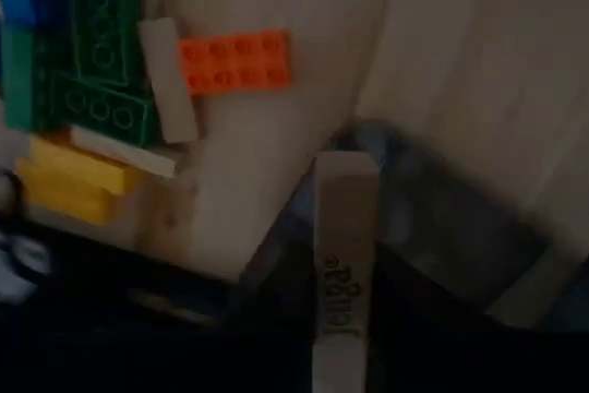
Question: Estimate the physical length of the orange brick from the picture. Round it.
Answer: 7 centimeters

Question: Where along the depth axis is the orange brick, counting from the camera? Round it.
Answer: 21 centimeters

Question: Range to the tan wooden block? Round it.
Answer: 9 centimeters

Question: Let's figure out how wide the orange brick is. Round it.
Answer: 3 centimeters

